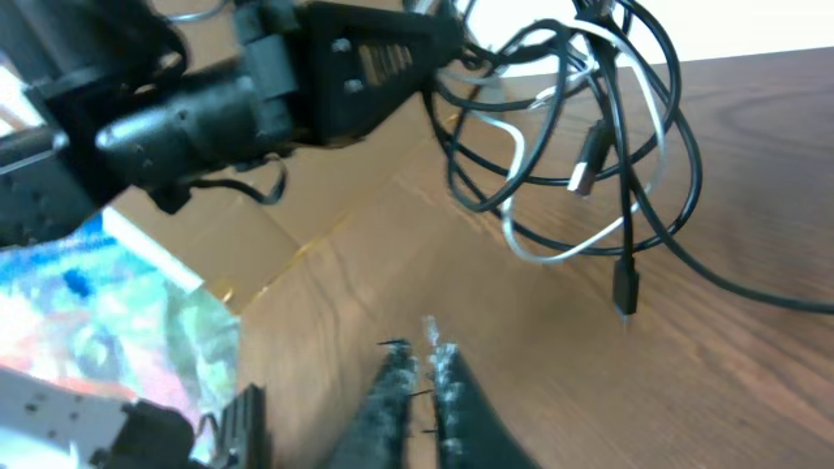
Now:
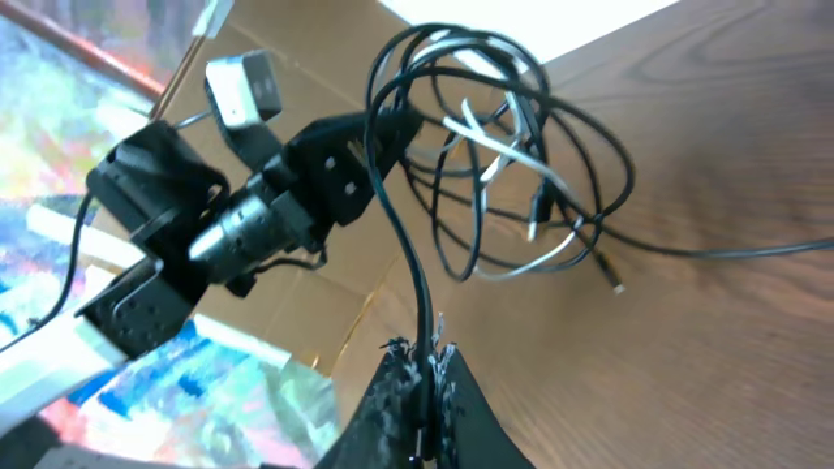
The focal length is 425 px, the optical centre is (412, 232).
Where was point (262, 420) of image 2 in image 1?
[150, 340]
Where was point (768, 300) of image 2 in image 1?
[746, 385]
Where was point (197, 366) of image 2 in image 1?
[91, 264]
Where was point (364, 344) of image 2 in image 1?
[287, 294]
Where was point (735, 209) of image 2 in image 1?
[732, 282]
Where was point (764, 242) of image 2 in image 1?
[755, 326]
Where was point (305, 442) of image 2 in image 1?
[190, 375]
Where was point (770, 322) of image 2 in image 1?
[744, 408]
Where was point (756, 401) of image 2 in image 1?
out of view
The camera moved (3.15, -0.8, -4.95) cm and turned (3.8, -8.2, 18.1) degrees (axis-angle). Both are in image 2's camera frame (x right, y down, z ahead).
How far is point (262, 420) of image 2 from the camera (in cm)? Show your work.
Match in image 1: (150, 340)
Lens distortion: small
Without the rotation = (150, 340) rotated by (-3.8, 8.2, -18.1) degrees = (269, 426)
Shift in x = 269 - 262 = 7 px, too small to triangulate
Depth by eye ~ 101.0 cm
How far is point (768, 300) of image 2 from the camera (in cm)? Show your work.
Match in image 1: (746, 385)
Lens distortion: small
Without the rotation = (746, 385) rotated by (-3.8, 8.2, -18.1) degrees = (909, 300)
Shift in x = 909 - 768 = 141 px
Pixels from centre = 909 - 412 = 497 px
Depth = (focal length * move right - pixels from centre * move ahead) / shift = (425 * 3.15 - 497 * (-4.95)) / 141 = (1338.75 - (-2460.15)) / 141 = 3798.9 / 141 = 26.9 cm
